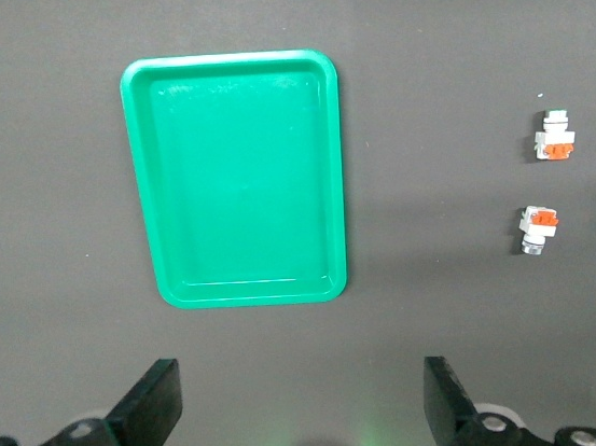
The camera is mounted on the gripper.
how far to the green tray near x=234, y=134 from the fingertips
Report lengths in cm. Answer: 44.0 centimeters.
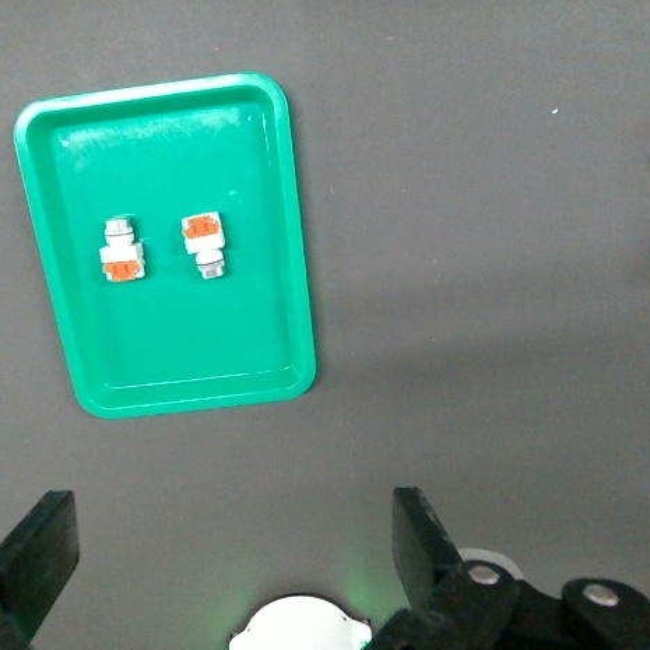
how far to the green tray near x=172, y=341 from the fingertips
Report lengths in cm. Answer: 44.9 centimeters.
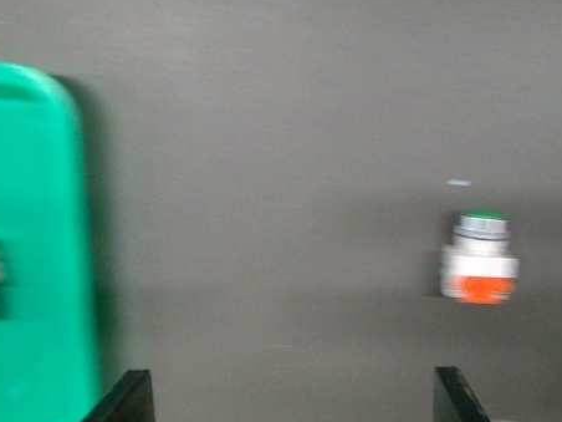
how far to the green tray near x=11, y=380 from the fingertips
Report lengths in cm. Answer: 34.1 centimeters.
